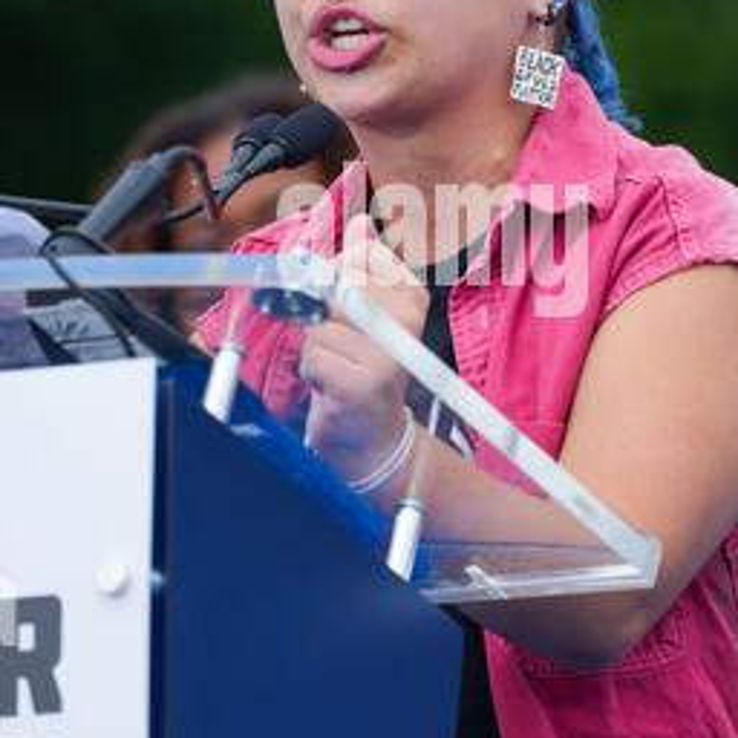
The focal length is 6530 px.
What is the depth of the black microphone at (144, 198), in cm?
549.2
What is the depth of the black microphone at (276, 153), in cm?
616.0
